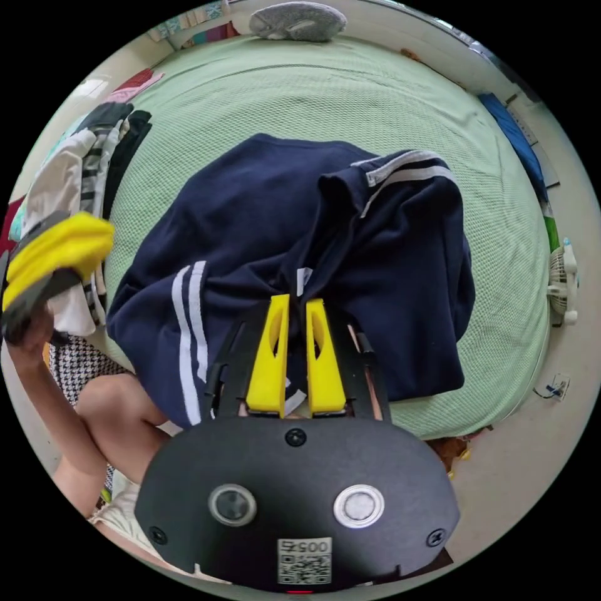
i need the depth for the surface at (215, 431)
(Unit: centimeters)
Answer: roughly 4.4 cm
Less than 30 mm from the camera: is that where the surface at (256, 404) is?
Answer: nope
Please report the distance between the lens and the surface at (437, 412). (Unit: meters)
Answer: roughly 0.197 m
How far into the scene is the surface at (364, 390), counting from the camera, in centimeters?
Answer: roughly 6.4 cm
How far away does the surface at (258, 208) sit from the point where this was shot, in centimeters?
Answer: roughly 15.6 cm
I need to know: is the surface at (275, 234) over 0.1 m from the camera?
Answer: yep
